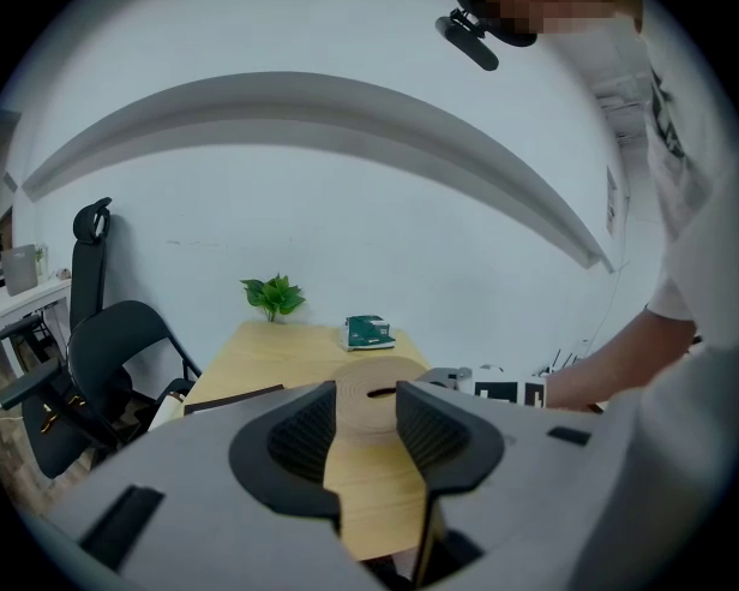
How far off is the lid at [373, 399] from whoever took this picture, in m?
0.298
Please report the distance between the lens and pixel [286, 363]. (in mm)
432
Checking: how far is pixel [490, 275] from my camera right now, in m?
0.749
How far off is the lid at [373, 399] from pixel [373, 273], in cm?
42.8
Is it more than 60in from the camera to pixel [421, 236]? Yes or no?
No.
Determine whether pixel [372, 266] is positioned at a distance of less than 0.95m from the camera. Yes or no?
Yes.
